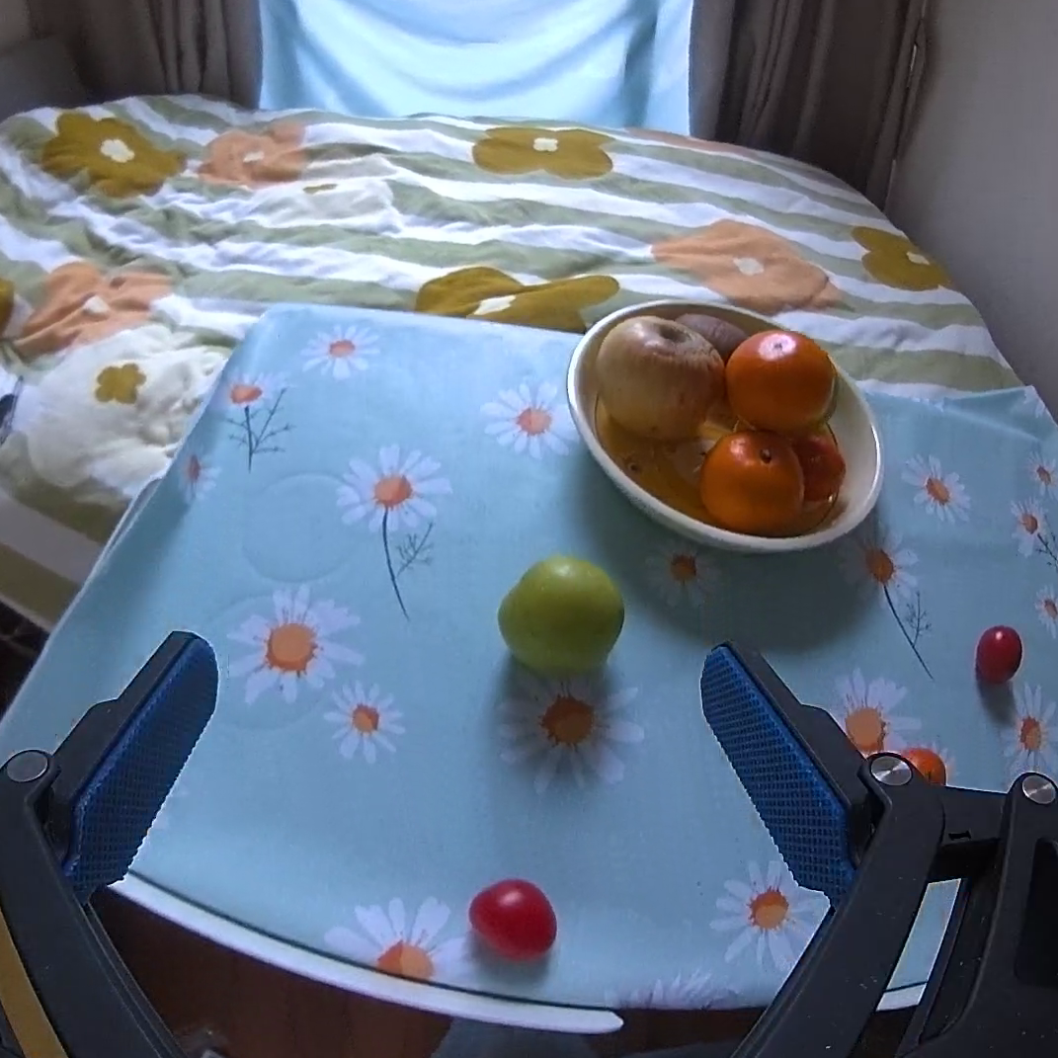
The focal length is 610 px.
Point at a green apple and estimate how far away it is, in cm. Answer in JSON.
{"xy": [562, 620], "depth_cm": 23.3}
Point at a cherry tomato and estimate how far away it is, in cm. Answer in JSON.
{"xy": [513, 915], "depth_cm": 17.5}
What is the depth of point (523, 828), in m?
0.22
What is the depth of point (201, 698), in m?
0.10
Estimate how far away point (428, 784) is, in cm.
23.1
